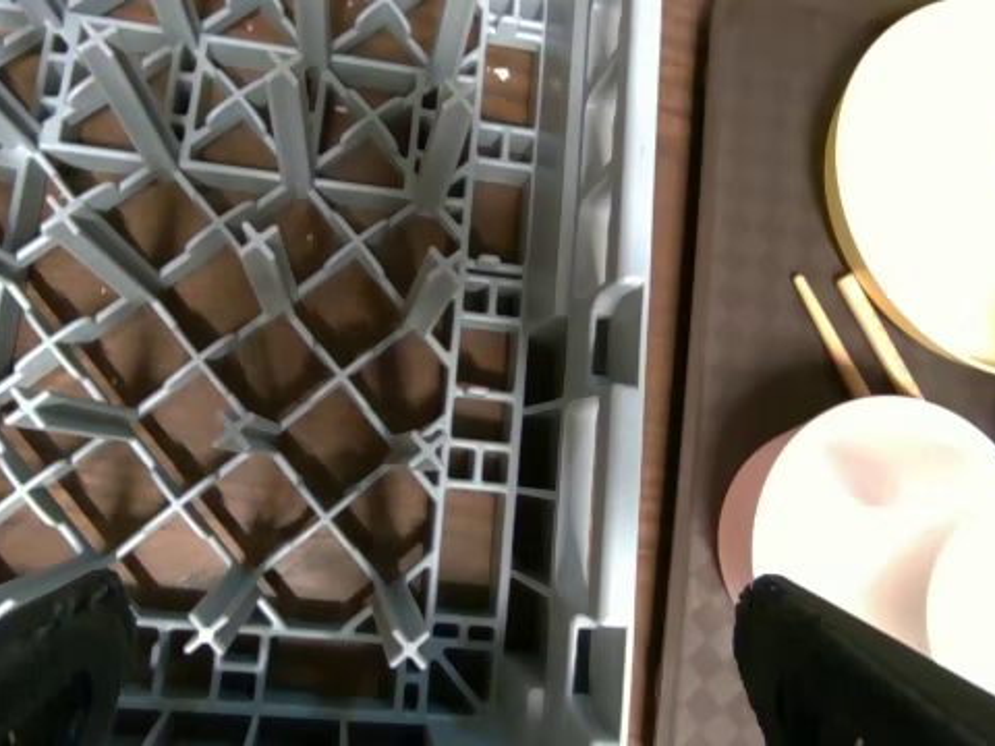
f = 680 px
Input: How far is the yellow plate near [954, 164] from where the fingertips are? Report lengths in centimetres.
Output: 36.6
